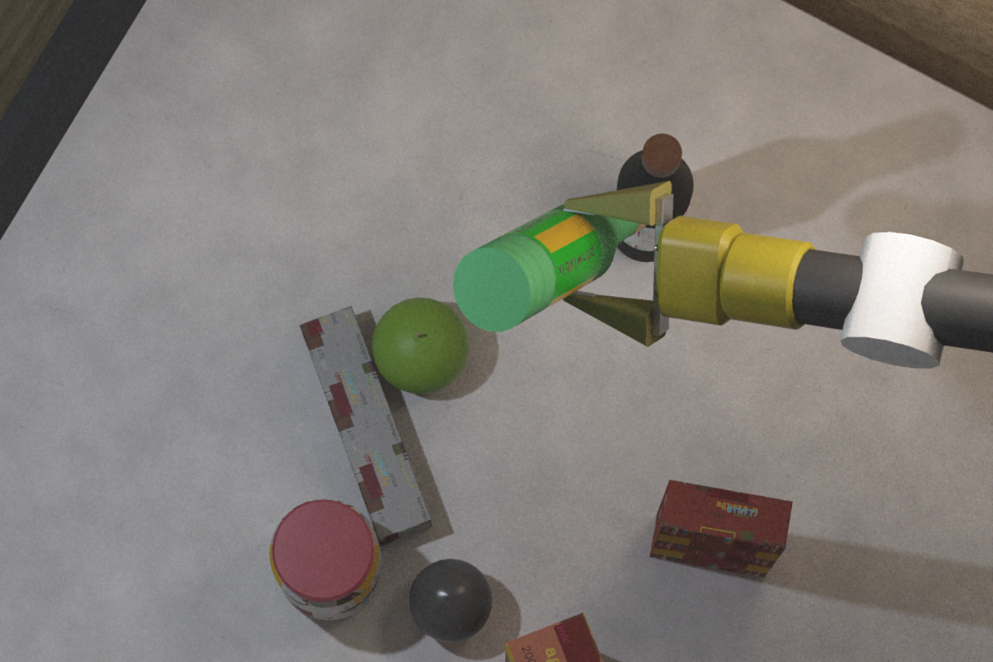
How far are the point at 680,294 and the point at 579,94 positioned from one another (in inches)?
17.53

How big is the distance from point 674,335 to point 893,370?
183 millimetres

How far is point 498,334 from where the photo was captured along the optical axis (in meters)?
2.40

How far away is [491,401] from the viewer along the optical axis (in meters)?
2.39

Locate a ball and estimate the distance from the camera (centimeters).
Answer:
(451,600), 228.6 centimeters

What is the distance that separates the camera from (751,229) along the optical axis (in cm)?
241.9

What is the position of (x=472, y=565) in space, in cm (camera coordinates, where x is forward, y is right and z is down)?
(231.9, -1.9, 18.8)

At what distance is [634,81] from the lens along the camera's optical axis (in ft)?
8.02

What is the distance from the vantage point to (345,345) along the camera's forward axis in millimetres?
2358

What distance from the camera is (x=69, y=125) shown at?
2434 millimetres

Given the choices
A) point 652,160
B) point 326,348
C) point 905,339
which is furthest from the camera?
point 326,348

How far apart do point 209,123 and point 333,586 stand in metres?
0.43

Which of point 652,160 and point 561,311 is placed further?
point 561,311

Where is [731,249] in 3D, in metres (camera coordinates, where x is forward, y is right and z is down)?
(2.013, 0.163, -0.057)

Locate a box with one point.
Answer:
(366, 425)

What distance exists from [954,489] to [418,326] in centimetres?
45.9

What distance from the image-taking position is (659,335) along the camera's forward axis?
206.9cm

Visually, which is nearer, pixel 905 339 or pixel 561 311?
pixel 905 339

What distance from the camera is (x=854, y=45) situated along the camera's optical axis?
245.2 cm
